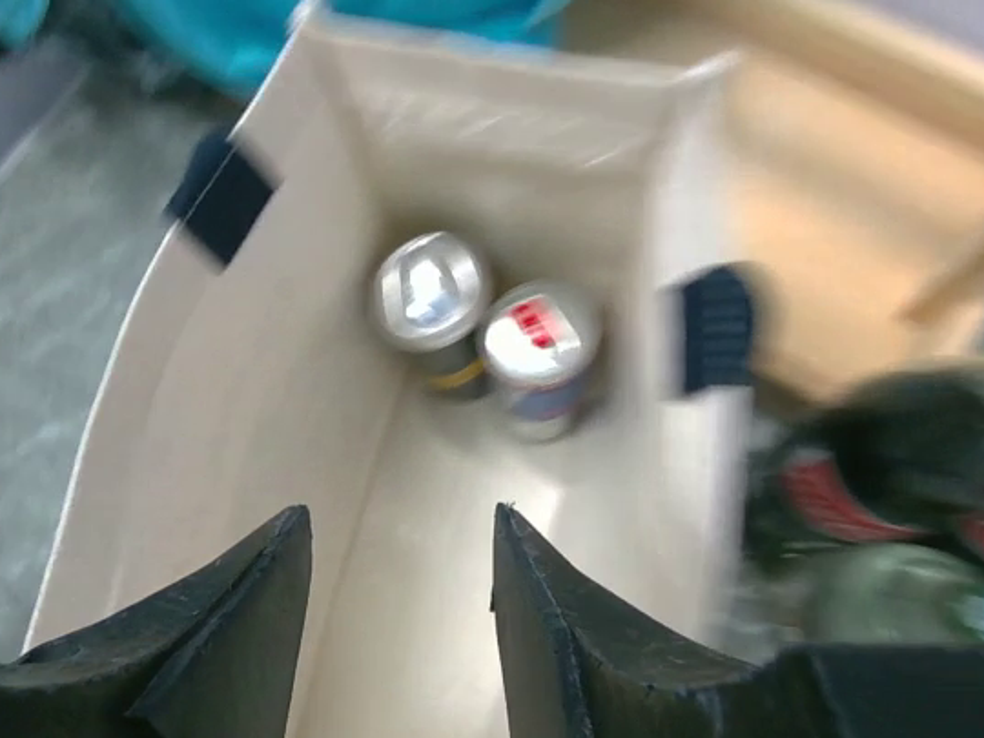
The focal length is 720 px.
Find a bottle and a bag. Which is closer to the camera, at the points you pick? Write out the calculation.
Bottle: pixel (886, 465), depth ≈ 24.6 cm
Bag: pixel (254, 396), depth ≈ 29.9 cm
Comparison: 24.6 < 29.9
Closer to the camera: bottle
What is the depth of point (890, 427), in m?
0.244
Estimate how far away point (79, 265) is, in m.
0.547
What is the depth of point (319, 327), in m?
0.332
